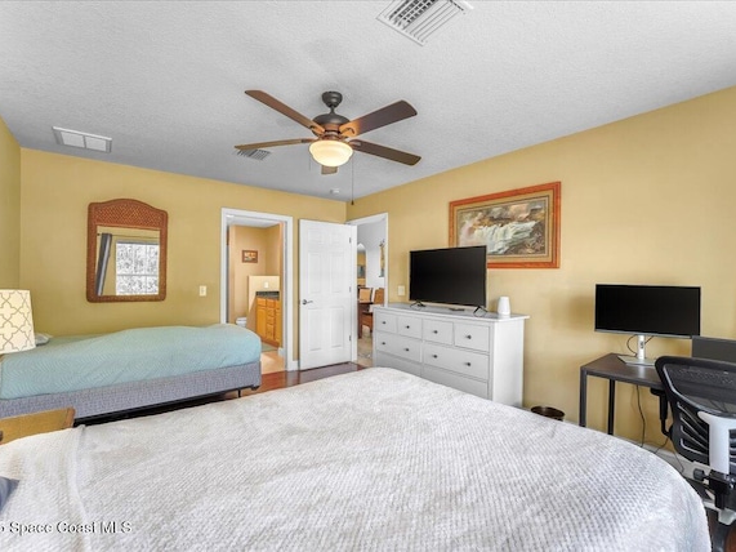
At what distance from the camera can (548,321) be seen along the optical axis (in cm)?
300

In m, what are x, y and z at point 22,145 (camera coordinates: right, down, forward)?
(-3.19, -1.21, 3.14)

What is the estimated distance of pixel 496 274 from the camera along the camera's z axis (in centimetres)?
339

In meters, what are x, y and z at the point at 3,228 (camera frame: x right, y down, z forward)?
(-2.88, -0.37, 2.69)

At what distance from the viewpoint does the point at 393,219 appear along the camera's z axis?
4560 millimetres

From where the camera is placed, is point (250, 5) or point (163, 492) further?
point (250, 5)

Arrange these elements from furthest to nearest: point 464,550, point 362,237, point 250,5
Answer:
1. point 362,237
2. point 250,5
3. point 464,550

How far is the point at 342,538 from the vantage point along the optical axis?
2.53 feet

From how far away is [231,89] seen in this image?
7.13 ft

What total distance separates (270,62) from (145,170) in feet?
8.94

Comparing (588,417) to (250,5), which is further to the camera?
(588,417)

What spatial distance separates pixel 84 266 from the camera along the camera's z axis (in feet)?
11.6

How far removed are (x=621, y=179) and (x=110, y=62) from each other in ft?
11.5

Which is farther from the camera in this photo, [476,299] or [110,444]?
[476,299]

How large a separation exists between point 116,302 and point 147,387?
1.36 meters

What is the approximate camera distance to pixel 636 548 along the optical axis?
80 centimetres

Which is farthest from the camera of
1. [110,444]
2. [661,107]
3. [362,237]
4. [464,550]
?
[362,237]

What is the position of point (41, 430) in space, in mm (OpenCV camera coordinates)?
(-1495, 706, 1558)

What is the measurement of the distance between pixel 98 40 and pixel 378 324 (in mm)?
3296

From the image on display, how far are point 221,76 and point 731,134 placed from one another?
3196 mm

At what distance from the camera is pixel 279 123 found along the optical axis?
2.60 metres

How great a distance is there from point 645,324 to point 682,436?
774 mm

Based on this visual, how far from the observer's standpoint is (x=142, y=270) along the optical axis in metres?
3.79
